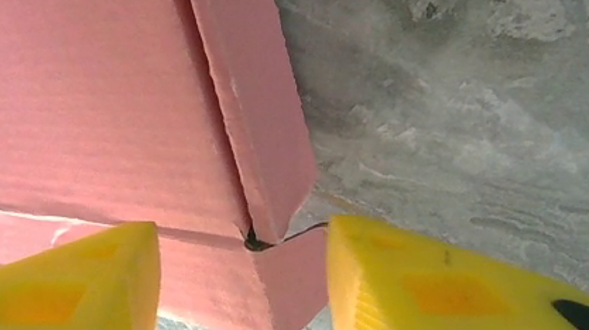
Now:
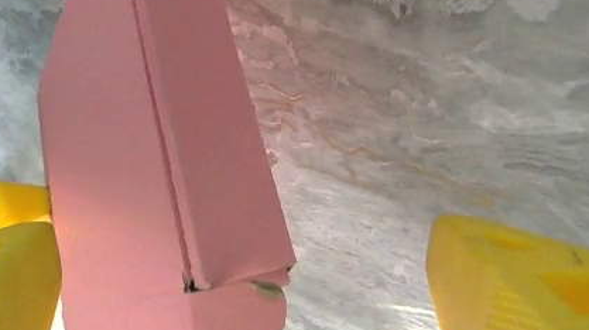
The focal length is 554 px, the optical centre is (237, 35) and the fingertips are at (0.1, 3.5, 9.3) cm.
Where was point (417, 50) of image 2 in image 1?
[423, 65]
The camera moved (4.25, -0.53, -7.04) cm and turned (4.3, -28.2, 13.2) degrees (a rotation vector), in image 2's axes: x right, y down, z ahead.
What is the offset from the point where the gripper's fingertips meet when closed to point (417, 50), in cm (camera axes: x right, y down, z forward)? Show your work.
Same point in image 1: (423, 65)
Lens distortion: small
With the camera's turn undone = (423, 65) rotated by (-4.3, 28.2, -13.2) degrees = (835, 27)
Parallax in x = 835 − 417 = 418 px
Pixels from centre = 835 − 237 = 598 px
Depth = (focal length × move right − pixels from centre × move ahead) / parallax = (554 × 4.25 − 598 × (-7.04)) / 418 = (2354.5 − (-4209.92)) / 418 = 6564.42 / 418 = 15.7 cm
Right of the camera = (x − centre x) × depth / focal length = (417 − 237) × 15.7 / 554 = 5.1 cm
Down from the camera = (y − centre y) × depth / focal length = (50 − 35) × 15.7 / 554 = 0.4 cm
From the fingertips = (right, down, depth) − fingertips = (5.1, 0.4, 15.7) − (0.1, 3.5, 9.3) = (5.0, -3.1, 6.4) cm
Between the fingers? no
